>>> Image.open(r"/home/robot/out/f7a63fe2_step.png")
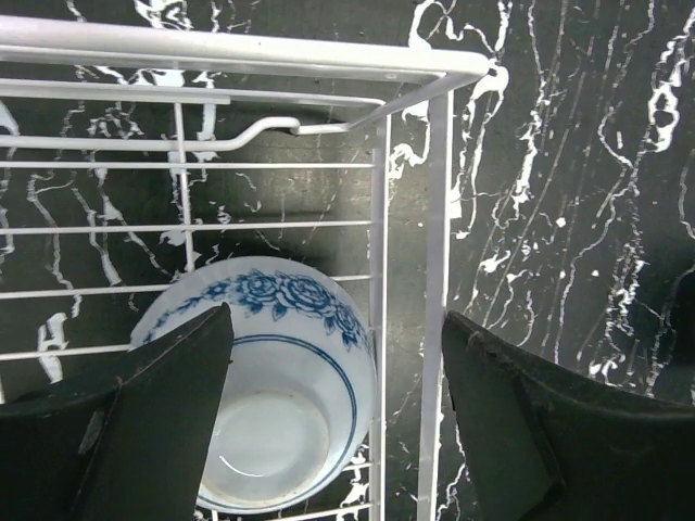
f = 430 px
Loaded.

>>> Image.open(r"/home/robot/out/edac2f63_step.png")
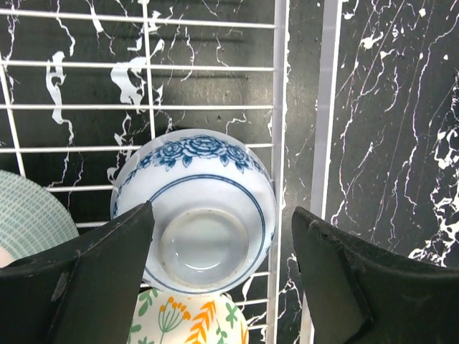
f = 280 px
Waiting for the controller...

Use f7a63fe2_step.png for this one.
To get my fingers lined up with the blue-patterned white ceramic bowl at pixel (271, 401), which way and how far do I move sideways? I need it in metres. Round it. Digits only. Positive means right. -0.02
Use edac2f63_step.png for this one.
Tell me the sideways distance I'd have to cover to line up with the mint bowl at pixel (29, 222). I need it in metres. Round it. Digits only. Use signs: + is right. -0.11
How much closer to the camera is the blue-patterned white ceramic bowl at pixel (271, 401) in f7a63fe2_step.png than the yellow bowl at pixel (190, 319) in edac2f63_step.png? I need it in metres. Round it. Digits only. 0.05
